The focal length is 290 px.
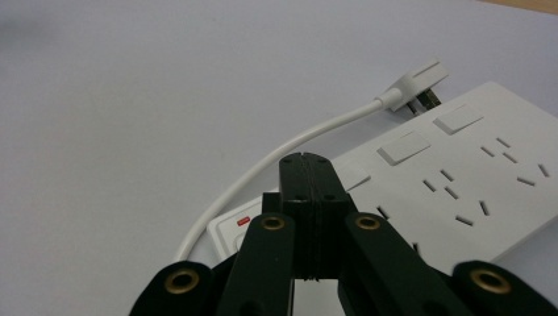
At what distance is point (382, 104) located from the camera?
20.0 cm

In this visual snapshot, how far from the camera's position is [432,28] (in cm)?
29.2

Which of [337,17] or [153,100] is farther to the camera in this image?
[337,17]

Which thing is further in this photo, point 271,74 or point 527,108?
point 271,74

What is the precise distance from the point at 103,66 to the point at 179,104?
120 millimetres

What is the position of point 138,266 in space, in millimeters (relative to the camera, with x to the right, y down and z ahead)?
(-81, 64, 166)

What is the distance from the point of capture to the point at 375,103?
0.199m

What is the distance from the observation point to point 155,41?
0.321m

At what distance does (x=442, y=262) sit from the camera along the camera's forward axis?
5.11 inches

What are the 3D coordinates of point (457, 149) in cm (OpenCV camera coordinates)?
(10.5, -0.5, 16.7)

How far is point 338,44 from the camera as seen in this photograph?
0.941ft

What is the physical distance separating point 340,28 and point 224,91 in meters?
0.147

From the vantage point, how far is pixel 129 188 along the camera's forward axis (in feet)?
0.657

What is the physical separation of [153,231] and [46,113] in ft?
0.585

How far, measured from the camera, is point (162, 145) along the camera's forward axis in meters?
0.223

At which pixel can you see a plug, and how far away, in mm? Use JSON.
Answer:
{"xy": [417, 90], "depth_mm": 192}

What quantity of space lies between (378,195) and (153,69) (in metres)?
0.250

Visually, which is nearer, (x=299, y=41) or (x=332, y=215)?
(x=332, y=215)
